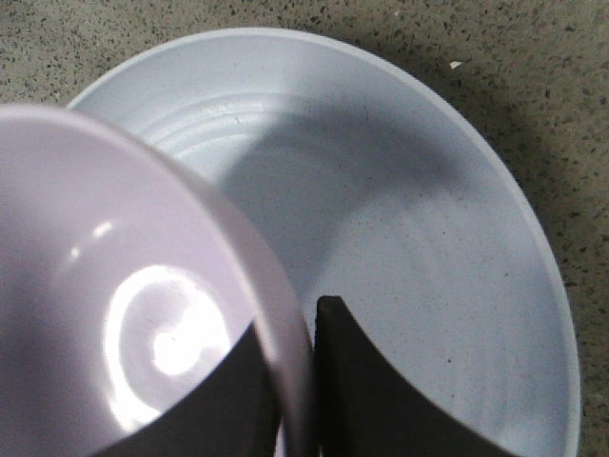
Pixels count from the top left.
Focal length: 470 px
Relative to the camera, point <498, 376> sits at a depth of 15.5 centimeters.
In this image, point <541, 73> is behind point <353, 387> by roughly 6.4 centimeters.
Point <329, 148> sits 17.3 centimeters from the camera.
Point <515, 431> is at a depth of 15.0 centimeters.
